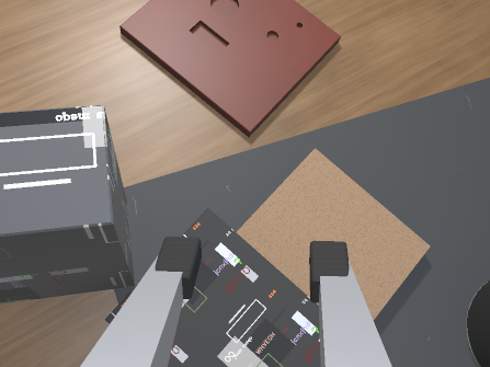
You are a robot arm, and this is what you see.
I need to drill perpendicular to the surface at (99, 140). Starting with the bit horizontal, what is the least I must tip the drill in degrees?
around 88 deg
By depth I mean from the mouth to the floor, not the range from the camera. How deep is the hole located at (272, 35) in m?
around 0.003 metres
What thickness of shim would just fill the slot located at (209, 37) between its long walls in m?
around 0.012 metres
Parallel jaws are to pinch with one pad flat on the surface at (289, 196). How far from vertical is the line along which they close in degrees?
around 0 deg
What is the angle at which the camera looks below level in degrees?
around 70 deg
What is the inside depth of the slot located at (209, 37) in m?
around 0.004 metres
